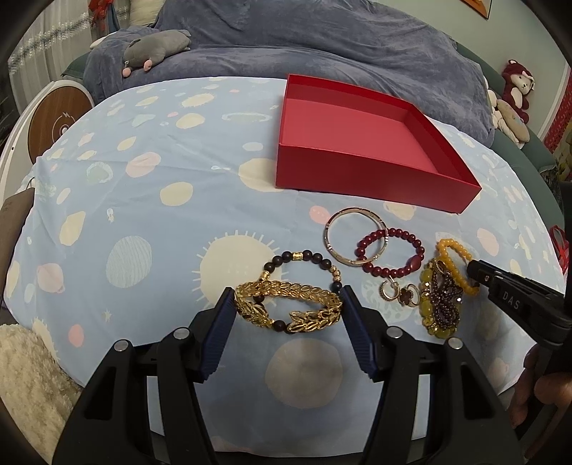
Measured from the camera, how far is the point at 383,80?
2.398 ft

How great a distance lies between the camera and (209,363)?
6.7 centimetres

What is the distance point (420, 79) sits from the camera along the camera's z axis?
0.84 meters

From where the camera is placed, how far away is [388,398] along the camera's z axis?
0.138ft

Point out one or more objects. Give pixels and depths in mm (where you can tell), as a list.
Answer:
- empty red box [358,163]: 177 mm
- gold leaf bracelet [286,308]

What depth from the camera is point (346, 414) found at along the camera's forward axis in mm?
103

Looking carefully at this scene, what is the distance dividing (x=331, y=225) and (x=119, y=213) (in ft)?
0.68

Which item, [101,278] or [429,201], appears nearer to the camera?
[101,278]

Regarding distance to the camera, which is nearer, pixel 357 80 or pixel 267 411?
pixel 267 411

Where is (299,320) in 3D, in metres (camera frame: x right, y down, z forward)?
(0.008, 0.052, 0.123)

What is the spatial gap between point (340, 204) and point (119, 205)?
22.4 cm

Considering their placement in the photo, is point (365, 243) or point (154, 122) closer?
point (365, 243)

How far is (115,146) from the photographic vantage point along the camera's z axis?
0.771 ft

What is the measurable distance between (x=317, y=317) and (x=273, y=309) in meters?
0.04

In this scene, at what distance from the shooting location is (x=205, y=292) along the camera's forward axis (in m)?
0.14

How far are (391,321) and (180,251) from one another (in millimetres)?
173

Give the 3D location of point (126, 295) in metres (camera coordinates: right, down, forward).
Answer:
(-0.123, 0.049, 0.131)

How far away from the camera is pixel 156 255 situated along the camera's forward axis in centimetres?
15.4
